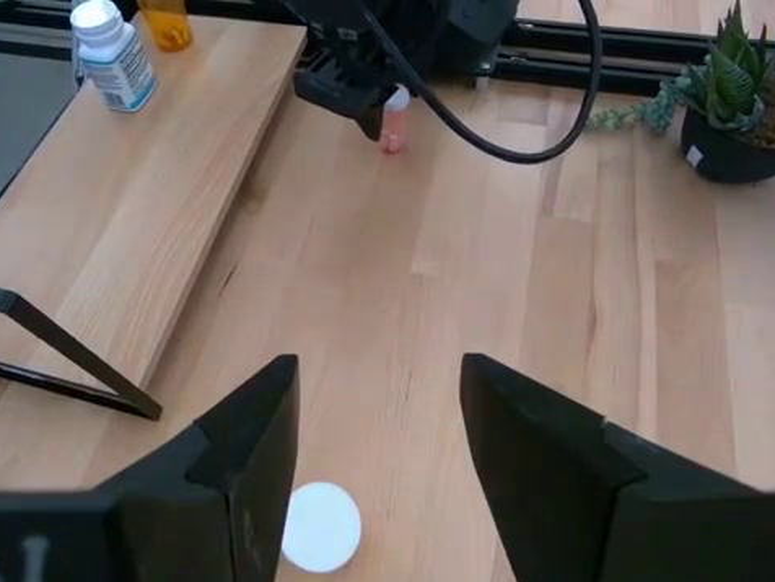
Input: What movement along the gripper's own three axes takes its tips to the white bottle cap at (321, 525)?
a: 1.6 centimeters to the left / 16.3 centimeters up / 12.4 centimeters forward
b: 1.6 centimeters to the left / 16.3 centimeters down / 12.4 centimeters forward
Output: b
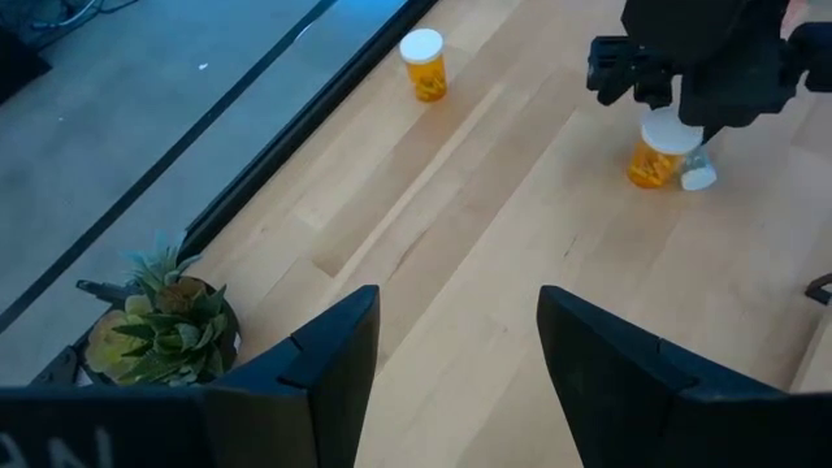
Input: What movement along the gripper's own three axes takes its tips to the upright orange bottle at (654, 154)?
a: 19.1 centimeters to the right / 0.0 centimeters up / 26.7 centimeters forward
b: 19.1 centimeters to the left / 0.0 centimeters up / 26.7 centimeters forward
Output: a
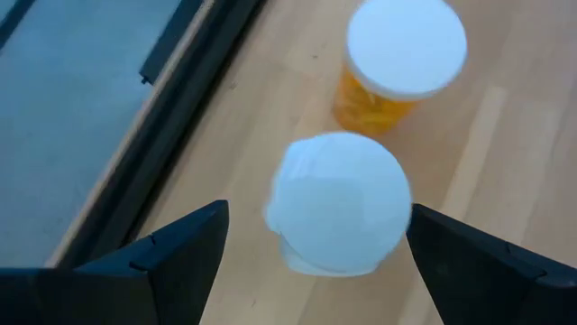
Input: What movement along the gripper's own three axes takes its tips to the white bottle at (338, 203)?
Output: 0.3 centimeters to the right / 1.7 centimeters up / 2.2 centimeters back
